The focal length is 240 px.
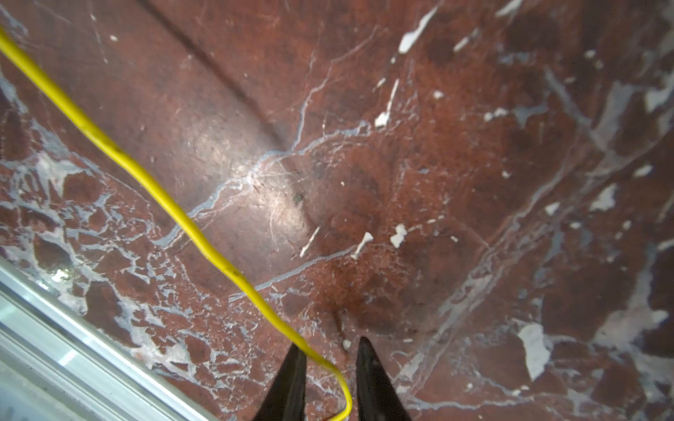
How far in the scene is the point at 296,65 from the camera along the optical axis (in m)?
0.081

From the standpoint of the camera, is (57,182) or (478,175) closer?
(478,175)

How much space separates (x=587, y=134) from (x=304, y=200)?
0.311 ft

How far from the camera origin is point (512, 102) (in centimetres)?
7.5

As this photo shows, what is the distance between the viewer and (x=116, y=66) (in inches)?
3.50

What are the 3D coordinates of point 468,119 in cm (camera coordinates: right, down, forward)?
(4.6, -2.8, 7.8)

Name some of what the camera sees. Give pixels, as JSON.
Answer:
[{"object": "cable", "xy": [175, 207]}, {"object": "thin flexible cables", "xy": [157, 189]}]

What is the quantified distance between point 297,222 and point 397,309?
55 millimetres

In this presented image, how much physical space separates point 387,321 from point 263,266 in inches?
2.31

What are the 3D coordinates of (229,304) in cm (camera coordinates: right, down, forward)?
(-4.7, 4.2, 11.4)

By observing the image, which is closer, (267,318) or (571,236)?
(571,236)

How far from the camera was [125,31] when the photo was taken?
8.5 cm

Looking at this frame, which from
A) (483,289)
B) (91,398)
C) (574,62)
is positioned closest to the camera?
(574,62)

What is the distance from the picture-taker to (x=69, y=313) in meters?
0.131

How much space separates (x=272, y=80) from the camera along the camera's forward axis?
8.3 centimetres

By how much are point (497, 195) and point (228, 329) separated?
5.09 inches

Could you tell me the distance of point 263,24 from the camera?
0.078 metres

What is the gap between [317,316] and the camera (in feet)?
0.357
